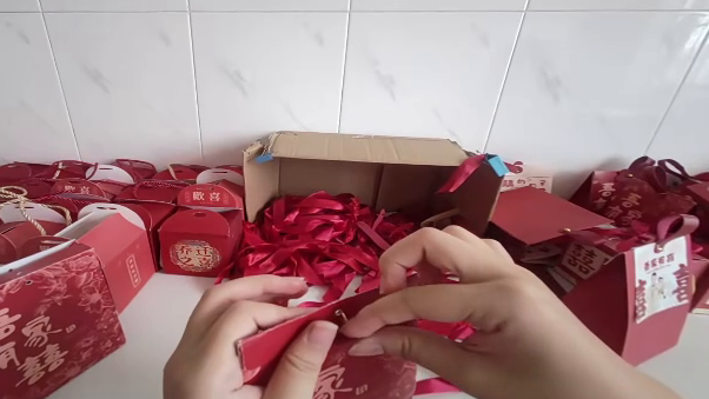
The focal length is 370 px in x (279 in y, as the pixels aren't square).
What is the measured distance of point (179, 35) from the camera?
540 millimetres

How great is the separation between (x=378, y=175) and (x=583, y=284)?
0.376 meters

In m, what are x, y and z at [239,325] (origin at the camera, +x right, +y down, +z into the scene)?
(-0.050, 0.073, 0.163)

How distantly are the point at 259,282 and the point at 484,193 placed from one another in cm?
48.5

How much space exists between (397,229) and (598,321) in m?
0.273

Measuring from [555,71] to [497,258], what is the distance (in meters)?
0.588

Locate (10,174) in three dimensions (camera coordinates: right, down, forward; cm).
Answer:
(-62.8, -5.7, 58.1)

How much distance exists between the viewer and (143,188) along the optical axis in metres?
0.533

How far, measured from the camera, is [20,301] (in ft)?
0.851

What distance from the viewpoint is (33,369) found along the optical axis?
0.927 ft

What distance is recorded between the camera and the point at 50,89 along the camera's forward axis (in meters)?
0.582

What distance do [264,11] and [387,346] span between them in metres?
0.609

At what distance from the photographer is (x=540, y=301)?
165 mm

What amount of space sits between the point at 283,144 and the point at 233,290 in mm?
411

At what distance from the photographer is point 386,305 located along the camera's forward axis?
17.9cm

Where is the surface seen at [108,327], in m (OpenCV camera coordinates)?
(-0.239, 0.167, 0.341)

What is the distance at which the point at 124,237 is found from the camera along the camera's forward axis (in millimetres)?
399

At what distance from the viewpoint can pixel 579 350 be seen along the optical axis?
0.161m
